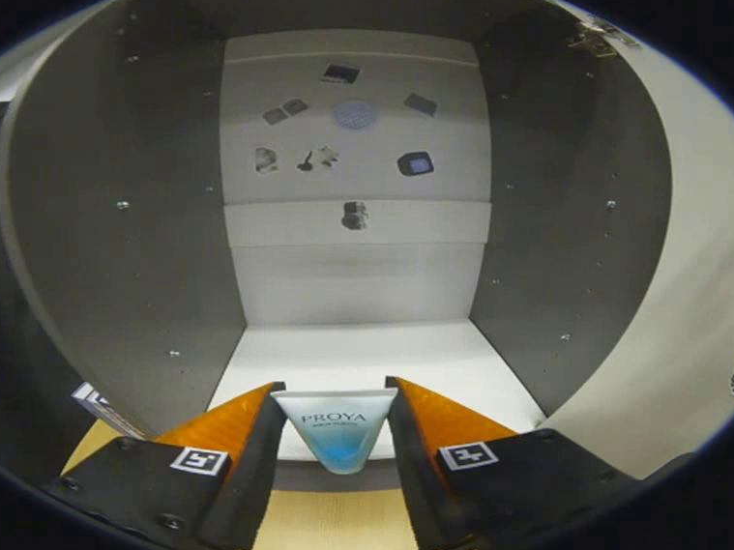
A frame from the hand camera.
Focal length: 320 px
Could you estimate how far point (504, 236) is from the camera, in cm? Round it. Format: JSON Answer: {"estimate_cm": 38}
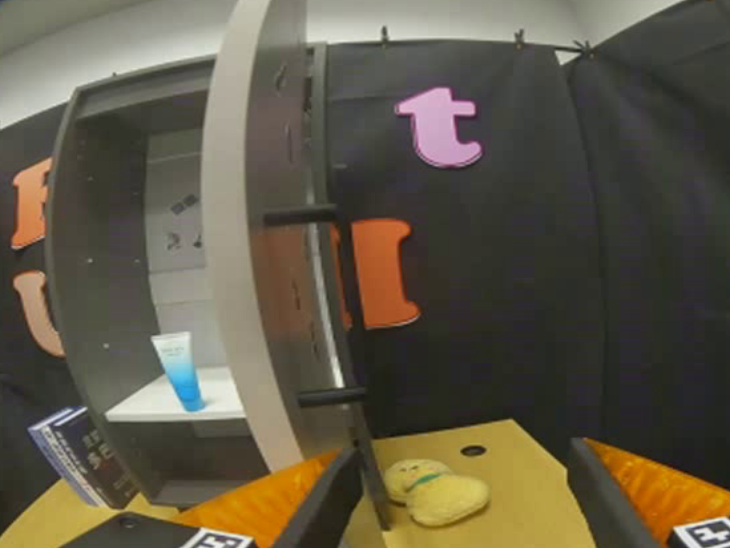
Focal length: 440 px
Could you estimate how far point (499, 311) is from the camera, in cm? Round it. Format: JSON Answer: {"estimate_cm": 113}
